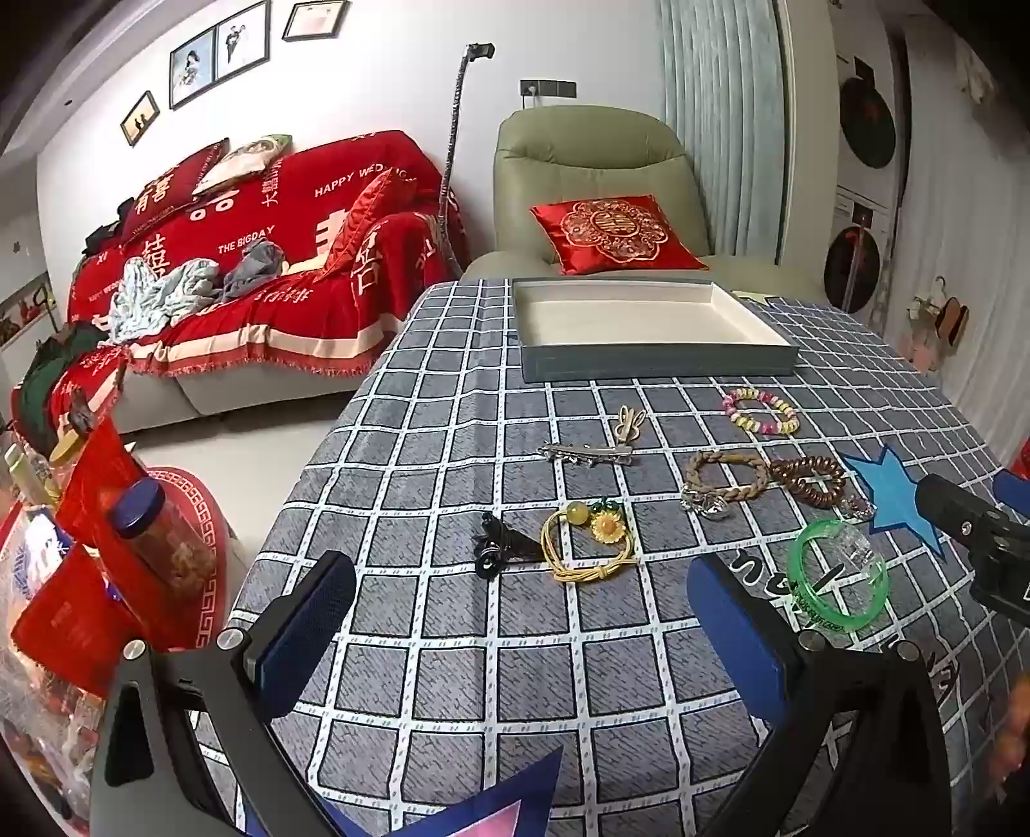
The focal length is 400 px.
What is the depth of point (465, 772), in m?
0.118
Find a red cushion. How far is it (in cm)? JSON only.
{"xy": [606, 234], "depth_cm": 96.7}
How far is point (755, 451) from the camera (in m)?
0.260
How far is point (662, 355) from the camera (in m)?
0.328
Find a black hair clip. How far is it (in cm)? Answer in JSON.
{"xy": [502, 545], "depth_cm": 19.2}
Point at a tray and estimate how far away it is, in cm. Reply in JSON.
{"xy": [580, 329], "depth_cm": 41.8}
